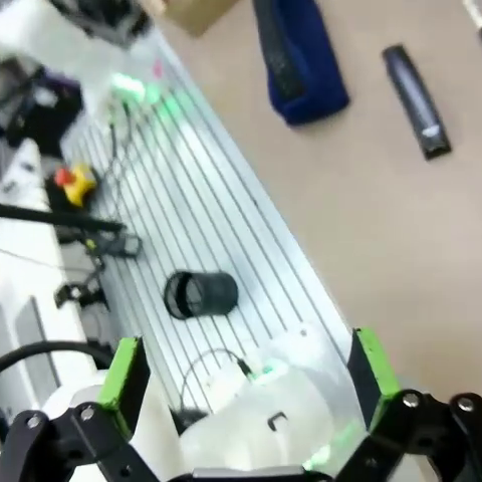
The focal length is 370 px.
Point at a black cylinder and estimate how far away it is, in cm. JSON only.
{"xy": [199, 292], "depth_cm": 56.6}
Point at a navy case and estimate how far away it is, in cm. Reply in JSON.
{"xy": [300, 55], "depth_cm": 33.7}
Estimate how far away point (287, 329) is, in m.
0.561
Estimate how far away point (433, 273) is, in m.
0.320
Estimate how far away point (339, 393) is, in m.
0.493
